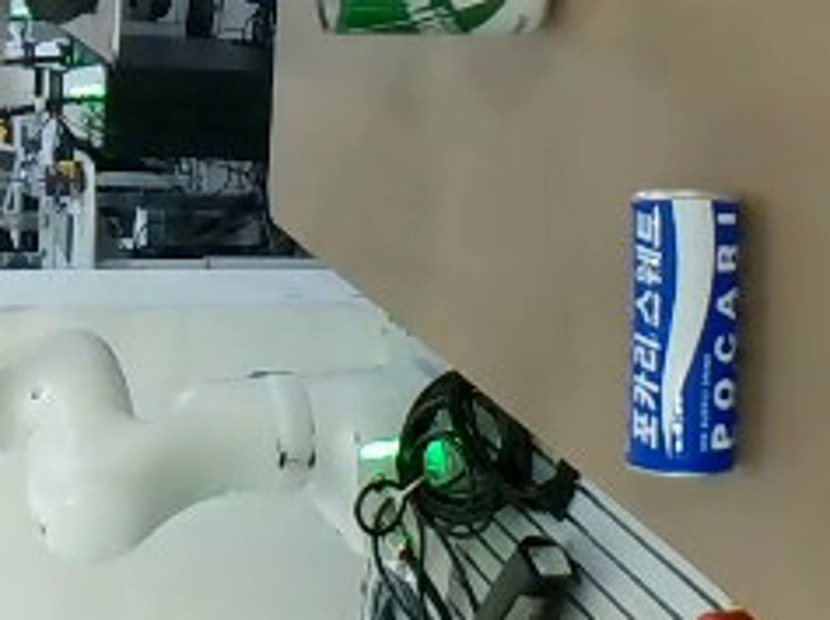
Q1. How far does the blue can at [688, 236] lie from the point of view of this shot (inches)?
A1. It's about 22.1in away.

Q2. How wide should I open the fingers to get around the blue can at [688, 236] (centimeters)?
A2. Around 5.2cm across.

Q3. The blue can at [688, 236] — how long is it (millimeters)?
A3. 130mm, roughly.

